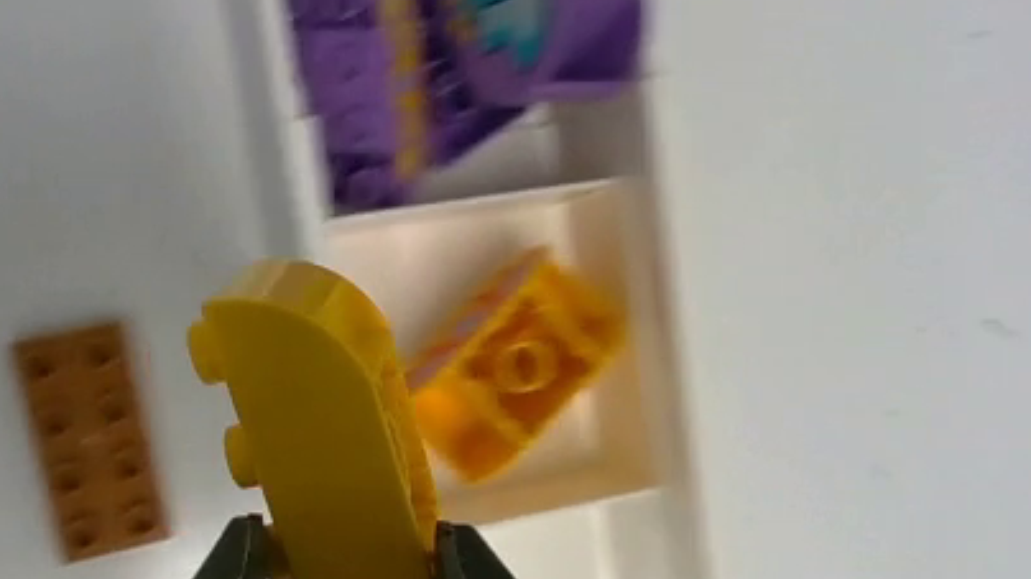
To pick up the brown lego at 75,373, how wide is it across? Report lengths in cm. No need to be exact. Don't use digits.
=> three centimetres
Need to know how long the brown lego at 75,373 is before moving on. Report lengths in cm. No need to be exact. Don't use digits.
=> six centimetres
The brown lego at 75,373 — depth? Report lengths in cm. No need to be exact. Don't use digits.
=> twenty-eight centimetres
